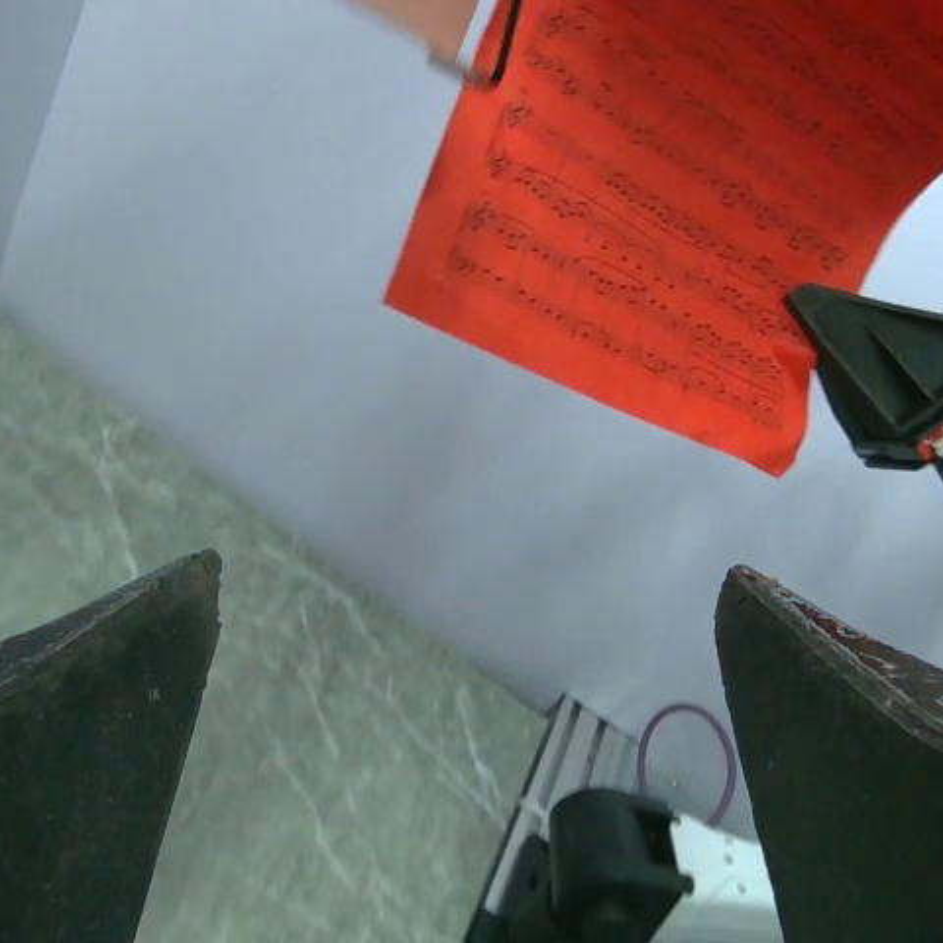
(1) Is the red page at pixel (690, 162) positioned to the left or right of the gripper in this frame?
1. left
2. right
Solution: 2
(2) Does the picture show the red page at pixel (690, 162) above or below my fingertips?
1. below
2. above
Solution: 2
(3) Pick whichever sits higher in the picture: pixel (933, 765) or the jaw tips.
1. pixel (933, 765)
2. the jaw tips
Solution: 2
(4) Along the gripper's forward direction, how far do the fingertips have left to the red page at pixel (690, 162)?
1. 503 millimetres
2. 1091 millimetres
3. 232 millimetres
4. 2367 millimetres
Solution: 3
